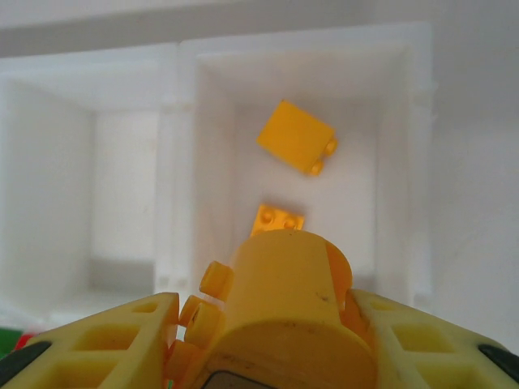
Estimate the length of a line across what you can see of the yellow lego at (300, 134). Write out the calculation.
Real span: about 3.1 cm
Endpoints: (285, 161), (312, 117)
Apparent span = sqrt((312 - 285)^2 + (161 - 117)^2) = 52 px
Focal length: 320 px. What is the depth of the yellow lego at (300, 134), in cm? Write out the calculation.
Distance from the camera = focal length * real span / apparent span = 320 * 3.1 / 52 = 19.1 cm
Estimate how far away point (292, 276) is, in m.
0.08
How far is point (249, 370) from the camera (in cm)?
6.7
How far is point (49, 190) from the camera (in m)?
0.22
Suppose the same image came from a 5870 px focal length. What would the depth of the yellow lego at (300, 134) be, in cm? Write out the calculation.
Distance from the camera = focal length * real span / apparent span = 5870 * 3.1 / 52 = 349.9 cm
